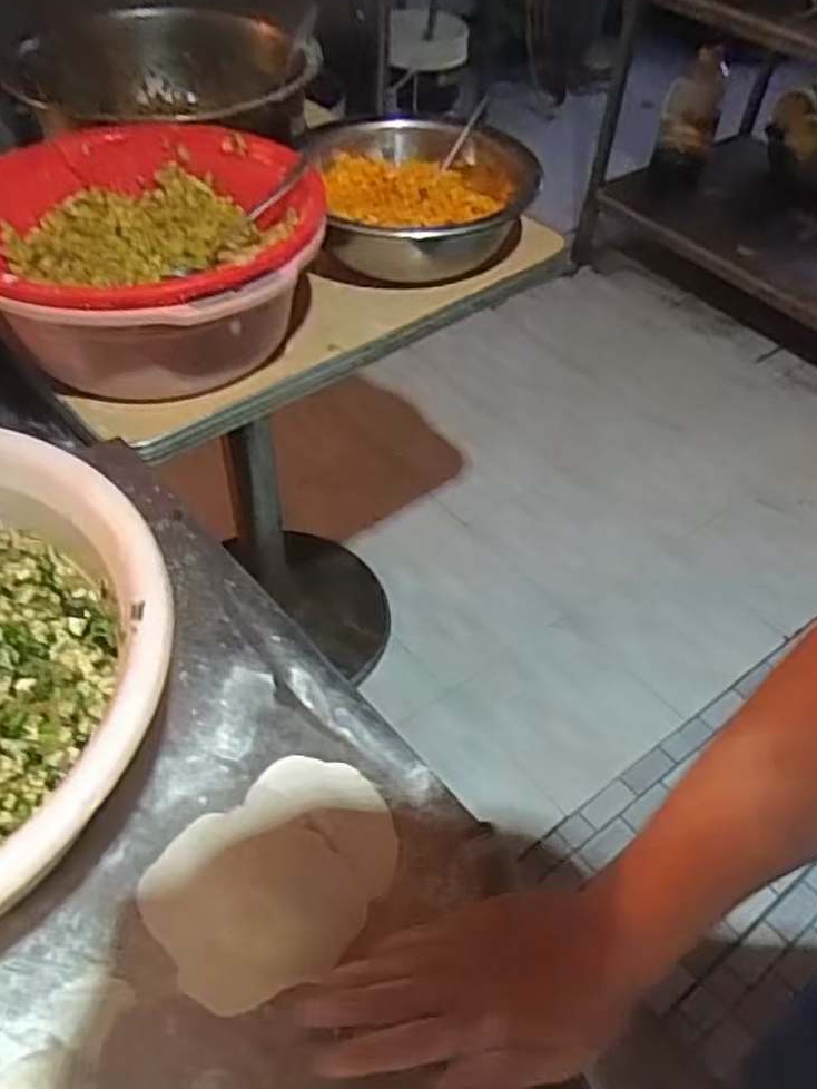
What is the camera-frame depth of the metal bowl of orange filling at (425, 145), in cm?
90.8
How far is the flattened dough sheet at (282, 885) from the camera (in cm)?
46.7
